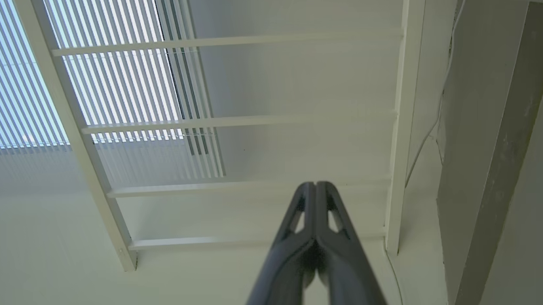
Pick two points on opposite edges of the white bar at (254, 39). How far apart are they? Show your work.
True size ≈ 80.0 cm
Edge pixels: (52, 51), (401, 32)
Size in the image = √((401 - 52)² + (51 - 32)²) = 350 px
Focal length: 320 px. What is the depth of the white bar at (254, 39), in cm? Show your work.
Depth = focal length · true size / size in the image = 320 · 80.0 / 350 = 73.1 cm
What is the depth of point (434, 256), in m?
0.994
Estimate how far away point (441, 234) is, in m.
1.010
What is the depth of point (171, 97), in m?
0.835
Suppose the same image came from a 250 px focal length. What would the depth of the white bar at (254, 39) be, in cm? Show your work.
Depth = focal length · true size / size in the image = 250 · 80.0 / 350 = 57.1 cm
